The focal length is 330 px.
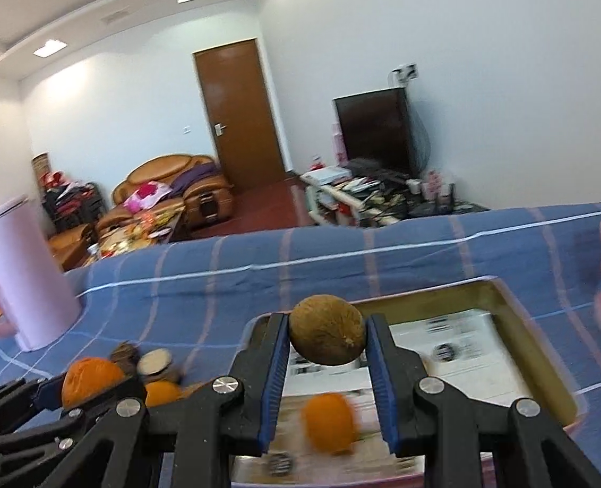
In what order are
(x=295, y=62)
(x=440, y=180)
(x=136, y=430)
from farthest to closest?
(x=295, y=62) > (x=440, y=180) > (x=136, y=430)

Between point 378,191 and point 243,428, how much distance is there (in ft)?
5.313

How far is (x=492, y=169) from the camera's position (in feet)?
3.691

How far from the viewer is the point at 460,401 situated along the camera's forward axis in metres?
0.066

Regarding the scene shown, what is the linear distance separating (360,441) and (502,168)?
1235mm

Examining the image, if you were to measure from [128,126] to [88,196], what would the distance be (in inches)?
41.56

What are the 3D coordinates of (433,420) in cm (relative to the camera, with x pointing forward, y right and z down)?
(6.5, 3.1, 4.3)

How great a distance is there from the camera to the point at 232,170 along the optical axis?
4.278 metres

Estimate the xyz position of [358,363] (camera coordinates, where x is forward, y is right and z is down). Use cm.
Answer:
(24.3, 4.4, 9.4)

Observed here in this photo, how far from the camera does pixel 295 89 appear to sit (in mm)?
3202

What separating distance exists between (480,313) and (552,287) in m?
0.081

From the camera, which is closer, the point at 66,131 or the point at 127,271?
the point at 127,271

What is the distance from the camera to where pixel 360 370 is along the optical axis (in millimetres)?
237

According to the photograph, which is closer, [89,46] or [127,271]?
[127,271]

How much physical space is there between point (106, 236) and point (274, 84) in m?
2.939

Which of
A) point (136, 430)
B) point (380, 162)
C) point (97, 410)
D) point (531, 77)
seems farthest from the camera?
point (380, 162)

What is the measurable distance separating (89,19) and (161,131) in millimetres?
1857

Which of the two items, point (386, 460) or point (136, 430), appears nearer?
point (136, 430)

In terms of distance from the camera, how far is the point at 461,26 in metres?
0.965

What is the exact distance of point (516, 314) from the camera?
0.607 feet

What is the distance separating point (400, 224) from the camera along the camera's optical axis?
0.318m

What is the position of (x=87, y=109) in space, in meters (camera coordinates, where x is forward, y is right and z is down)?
(3.409, -2.878, -1.762)

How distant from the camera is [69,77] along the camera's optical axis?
3171mm
